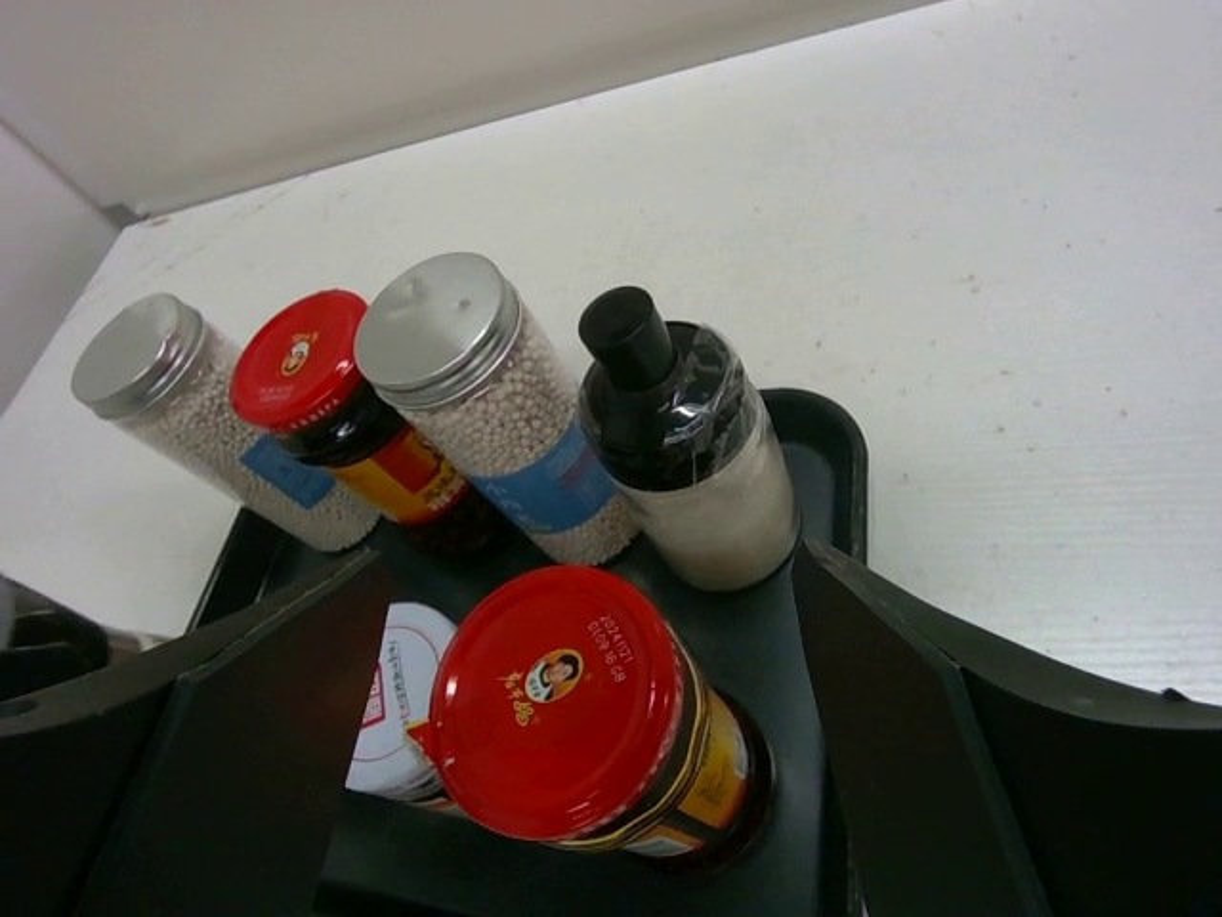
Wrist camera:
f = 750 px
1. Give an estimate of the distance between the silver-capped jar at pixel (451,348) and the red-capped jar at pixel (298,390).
7.8 cm
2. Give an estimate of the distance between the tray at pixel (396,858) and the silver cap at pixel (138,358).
23.4 cm
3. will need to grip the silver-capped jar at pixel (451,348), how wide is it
5.3 cm
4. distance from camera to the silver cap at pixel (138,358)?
30.4 cm
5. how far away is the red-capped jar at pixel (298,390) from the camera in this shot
27.8 cm
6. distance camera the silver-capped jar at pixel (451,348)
23.8 cm
